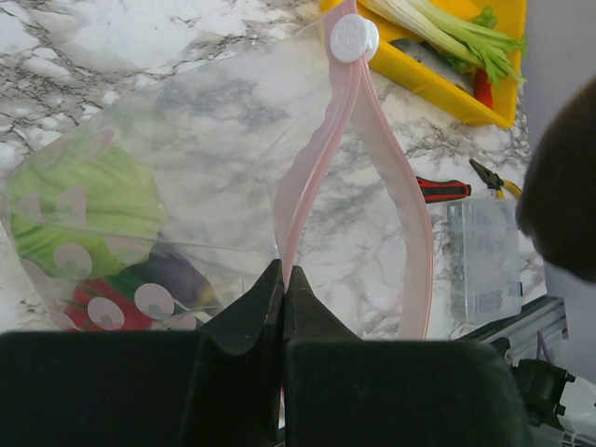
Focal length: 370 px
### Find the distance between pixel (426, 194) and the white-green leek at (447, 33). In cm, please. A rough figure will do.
About 25 cm.

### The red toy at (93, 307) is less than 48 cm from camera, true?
Yes.

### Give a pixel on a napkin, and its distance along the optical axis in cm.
No napkin visible.

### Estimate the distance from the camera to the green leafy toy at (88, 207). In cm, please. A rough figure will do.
About 27 cm.

